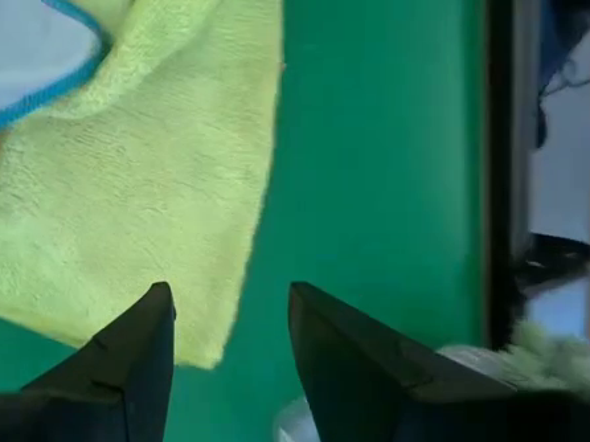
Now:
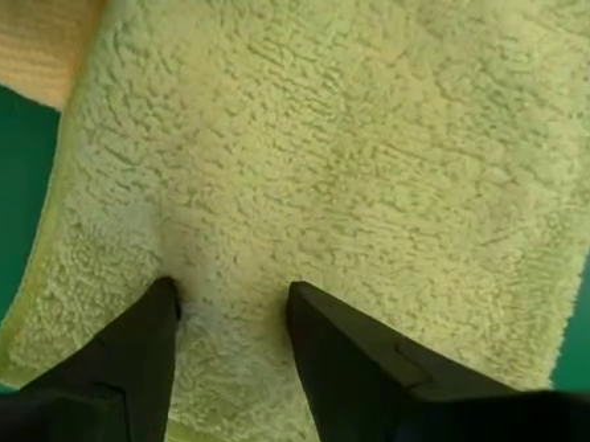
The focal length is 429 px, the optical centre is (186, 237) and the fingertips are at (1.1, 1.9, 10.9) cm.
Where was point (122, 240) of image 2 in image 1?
[16, 237]
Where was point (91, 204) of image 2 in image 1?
out of view
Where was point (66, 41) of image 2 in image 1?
out of view
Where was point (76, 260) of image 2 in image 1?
out of view
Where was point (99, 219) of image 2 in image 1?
[3, 228]
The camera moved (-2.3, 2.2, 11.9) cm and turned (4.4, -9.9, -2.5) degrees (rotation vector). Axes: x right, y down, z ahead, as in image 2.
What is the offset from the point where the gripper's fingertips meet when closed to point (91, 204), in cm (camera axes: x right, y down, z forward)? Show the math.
Match in image 1: out of view, so can't triangulate
Estimated depth: about 9.9 cm
Right of the camera = (x - centre x) * depth / focal length = (91 - 186) * 9.9 / 429 = -2.2 cm
Down from the camera = (y - centre y) * depth / focal length = (204 - 237) * 9.9 / 429 = -0.8 cm
From the fingertips = (right, down, depth) - fingertips = (-2.2, -0.8, 9.9) - (1.1, 1.9, 10.9) = (-3.3, -2.7, -1.0) cm
Between the fingers? no
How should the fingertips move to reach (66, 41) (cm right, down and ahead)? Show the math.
Match in image 1: out of view, so can't triangulate
Estimated depth: about 9.3 cm
Right of the camera = (x - centre x) * depth / focal length = (66 - 186) * 9.3 / 429 = -2.6 cm
Down from the camera = (y - centre y) * depth / focal length = (41 - 237) * 9.3 / 429 = -4.2 cm
From the fingertips = (right, down, depth) - fingertips = (-2.6, -4.2, 9.3) - (1.1, 1.9, 10.9) = (-3.7, -6.1, -1.6) cm
Between the fingers? no
